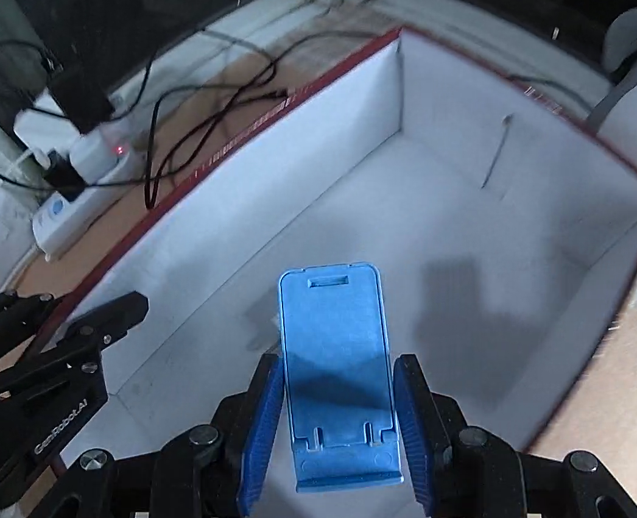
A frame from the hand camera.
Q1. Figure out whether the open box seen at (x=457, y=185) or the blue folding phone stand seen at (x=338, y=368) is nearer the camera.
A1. blue folding phone stand

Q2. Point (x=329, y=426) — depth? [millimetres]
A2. 112

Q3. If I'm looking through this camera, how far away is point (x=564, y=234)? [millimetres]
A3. 214

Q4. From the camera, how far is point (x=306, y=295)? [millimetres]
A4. 127

